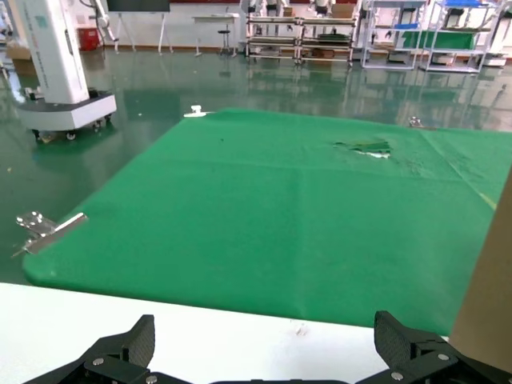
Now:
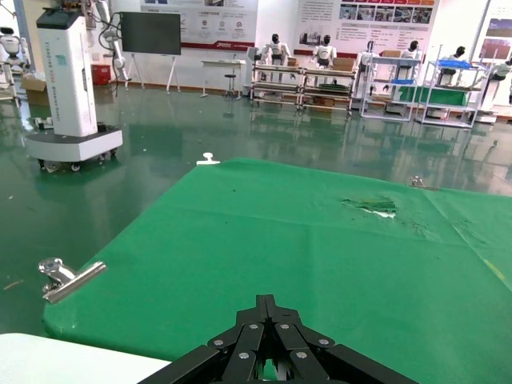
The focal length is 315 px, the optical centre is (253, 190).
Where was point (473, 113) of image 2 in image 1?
[481, 56]
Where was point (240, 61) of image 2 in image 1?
[233, 14]
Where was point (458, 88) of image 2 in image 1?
[466, 29]
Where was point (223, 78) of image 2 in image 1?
[217, 34]
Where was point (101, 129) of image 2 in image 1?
[92, 94]
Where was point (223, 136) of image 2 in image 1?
[220, 96]
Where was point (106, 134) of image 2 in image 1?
[98, 100]
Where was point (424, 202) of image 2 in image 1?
[420, 142]
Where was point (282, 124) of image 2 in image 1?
[281, 80]
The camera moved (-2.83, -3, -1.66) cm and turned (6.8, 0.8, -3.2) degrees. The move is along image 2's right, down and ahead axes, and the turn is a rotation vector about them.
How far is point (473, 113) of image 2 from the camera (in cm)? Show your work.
Match in image 1: (481, 56)
Lens distortion: small
With the camera's turn undone = (481, 56) rotated by (-6.8, -0.8, 3.2) degrees = (471, 111)
Disparity in x = 471 − 473 = -2 px, too small to triangulate
Depth ≈ 486.4 cm
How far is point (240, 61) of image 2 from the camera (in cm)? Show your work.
Match in image 1: (233, 14)
Lens distortion: small
With the camera's turn undone = (233, 14) rotated by (-6.8, -0.8, 3.2) degrees = (238, 59)
Disparity in x = 238 − 240 = -2 px, too small to triangulate
Depth ≈ 534.6 cm
